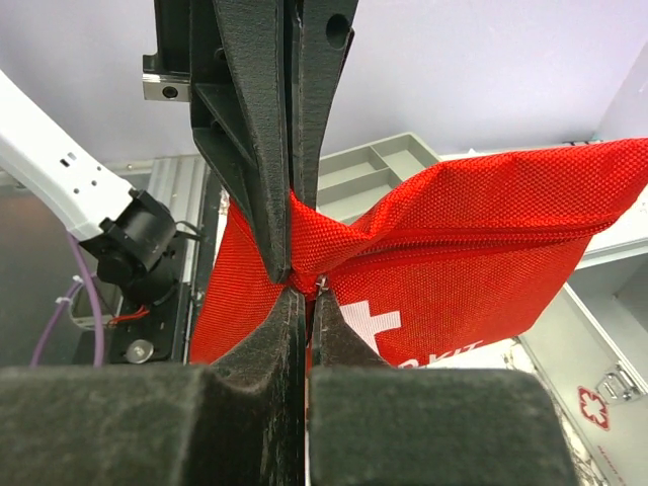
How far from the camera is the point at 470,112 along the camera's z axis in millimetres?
703

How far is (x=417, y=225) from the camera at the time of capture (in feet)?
0.407

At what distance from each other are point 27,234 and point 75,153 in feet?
1.008

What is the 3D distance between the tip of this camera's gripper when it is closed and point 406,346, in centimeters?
5.0

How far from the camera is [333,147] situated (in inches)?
28.43

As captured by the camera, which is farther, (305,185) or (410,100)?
(410,100)

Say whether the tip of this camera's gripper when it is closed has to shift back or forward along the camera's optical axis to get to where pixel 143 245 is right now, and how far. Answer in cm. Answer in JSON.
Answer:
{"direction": "forward", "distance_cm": 26.2}

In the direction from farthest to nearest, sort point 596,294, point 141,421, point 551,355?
point 596,294 → point 551,355 → point 141,421

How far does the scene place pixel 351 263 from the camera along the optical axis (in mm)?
135

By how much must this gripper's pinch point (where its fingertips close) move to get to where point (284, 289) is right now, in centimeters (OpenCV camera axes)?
(-0.9, -0.4, -1.0)

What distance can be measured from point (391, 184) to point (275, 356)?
585mm

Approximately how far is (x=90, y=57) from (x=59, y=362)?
42.2 cm

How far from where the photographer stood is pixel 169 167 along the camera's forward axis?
691mm

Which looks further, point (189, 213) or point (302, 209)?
point (189, 213)

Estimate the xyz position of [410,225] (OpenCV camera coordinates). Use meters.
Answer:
(0.026, -0.006, 0.123)

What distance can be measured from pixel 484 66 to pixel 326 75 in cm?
62.5

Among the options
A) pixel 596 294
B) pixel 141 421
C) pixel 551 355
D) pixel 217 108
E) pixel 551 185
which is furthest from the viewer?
pixel 596 294

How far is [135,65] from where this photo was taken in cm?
58.0

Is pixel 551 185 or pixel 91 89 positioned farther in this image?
pixel 91 89

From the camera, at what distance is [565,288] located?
37.4 centimetres

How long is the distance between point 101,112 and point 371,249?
65.9 centimetres

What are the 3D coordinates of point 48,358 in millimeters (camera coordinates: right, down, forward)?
(-327, 132, 459)

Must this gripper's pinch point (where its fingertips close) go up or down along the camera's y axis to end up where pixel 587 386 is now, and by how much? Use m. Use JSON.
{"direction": "down", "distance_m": 0.113}

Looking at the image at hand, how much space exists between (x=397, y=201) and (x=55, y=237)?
0.632 m

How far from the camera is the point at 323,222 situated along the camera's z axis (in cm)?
11.8

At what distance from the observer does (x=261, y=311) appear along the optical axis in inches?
5.92

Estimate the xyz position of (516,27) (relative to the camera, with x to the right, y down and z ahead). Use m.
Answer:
(0.291, -0.334, 0.600)
